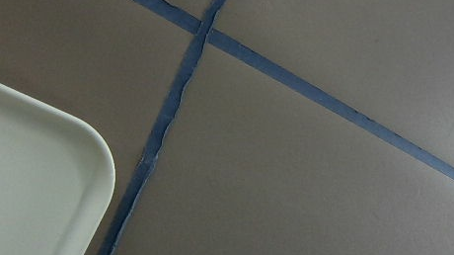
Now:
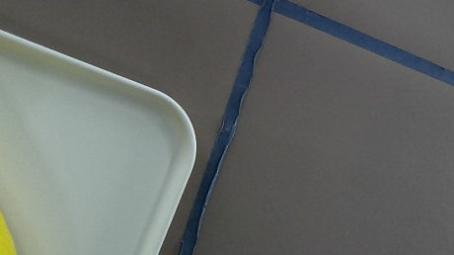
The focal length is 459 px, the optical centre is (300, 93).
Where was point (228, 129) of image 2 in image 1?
[148, 163]
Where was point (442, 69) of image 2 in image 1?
[356, 112]
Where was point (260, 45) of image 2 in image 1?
[190, 76]
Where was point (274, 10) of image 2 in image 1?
[208, 41]
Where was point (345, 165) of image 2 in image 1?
[262, 202]
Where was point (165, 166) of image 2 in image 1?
[75, 201]
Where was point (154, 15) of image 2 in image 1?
[78, 32]
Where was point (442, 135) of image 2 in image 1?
[351, 175]
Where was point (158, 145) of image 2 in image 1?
[69, 178]
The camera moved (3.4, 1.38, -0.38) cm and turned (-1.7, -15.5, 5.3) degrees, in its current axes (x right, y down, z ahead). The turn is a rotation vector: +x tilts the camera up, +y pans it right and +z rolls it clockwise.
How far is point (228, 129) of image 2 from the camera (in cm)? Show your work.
In image 1: (148, 163)
Lens distortion: small
Corrected for the turn = (148, 163) rotated by (1.7, 15.5, -5.3) degrees = (284, 153)
Disparity in x = 284 − 228 = 56 px
Pixels from centre = 284 − 300 = -16 px
Depth = (focal length × move right − pixels from centre × move ahead) / disparity = (459 × 3.4 − (-16) × (-0.38)) / 56 = (1560.6 − 6.08) / 56 = 1554.52 / 56 = 27.8 cm
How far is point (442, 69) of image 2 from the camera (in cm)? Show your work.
In image 1: (356, 112)
Lens distortion: small
Corrected for the turn = (356, 112) rotated by (1.7, 15.5, -5.3) degrees = (490, 88)
Disparity in x = 490 − 442 = 48 px
Pixels from centre = 490 − 300 = 190 px
Depth = (focal length × move right − pixels from centre × move ahead) / disparity = (459 × 3.4 − 190 × (-0.38)) / 48 = (1560.6 − (-72.2)) / 48 = 1632.8 / 48 = 34.0 cm
